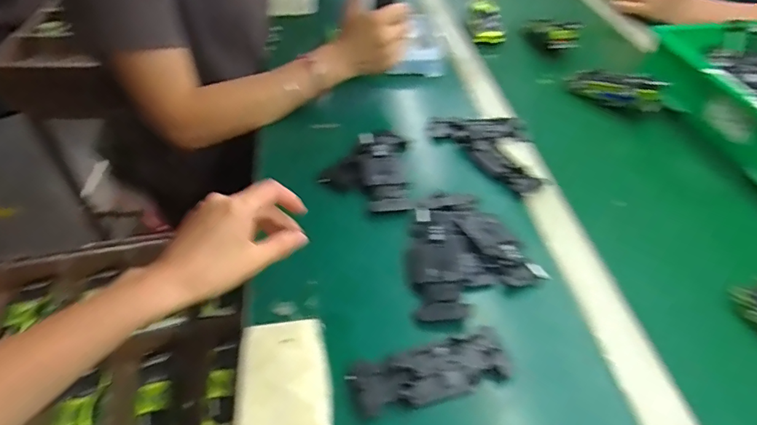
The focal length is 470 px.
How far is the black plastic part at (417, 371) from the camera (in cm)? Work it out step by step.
Edge pixels: (352, 396), (506, 352)
Actual size: about 12.7 cm
Size in pixels = sqrt((506 - 352)^2 + (396 - 352)^2) = 160 px
Distance = focal length * actual size / size in pixels = 470 * 12.7 / 160 = 37.3 cm
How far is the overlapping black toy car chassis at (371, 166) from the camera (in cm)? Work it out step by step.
Edge pixels: (317, 181), (408, 181)
Actual size: about 10.5 cm
Size in pixels = 408 - 317 = 91 px
Distance = focal length * actual size / size in pixels = 470 * 10.5 / 91 = 54.2 cm
